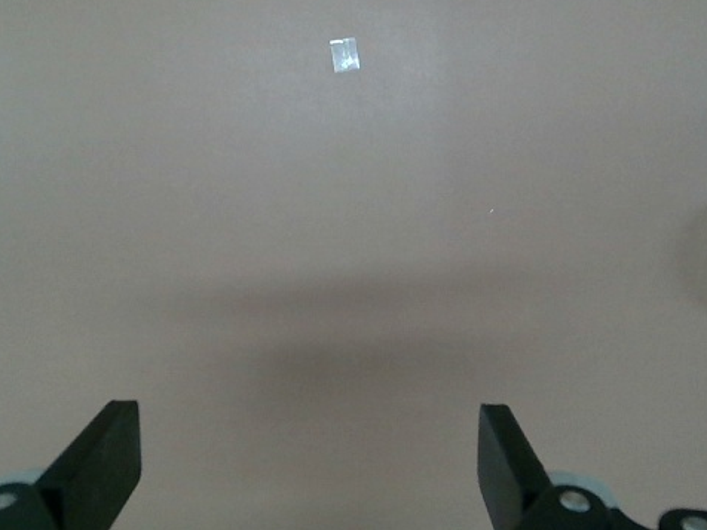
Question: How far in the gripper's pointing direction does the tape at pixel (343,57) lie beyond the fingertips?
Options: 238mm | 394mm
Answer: 394mm

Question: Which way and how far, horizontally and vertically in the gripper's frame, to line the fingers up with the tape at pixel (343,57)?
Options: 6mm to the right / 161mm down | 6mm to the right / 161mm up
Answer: 6mm to the right / 161mm up

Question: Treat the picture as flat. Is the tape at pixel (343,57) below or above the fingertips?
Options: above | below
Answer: above

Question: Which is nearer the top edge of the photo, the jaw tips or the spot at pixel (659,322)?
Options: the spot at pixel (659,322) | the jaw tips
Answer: the spot at pixel (659,322)

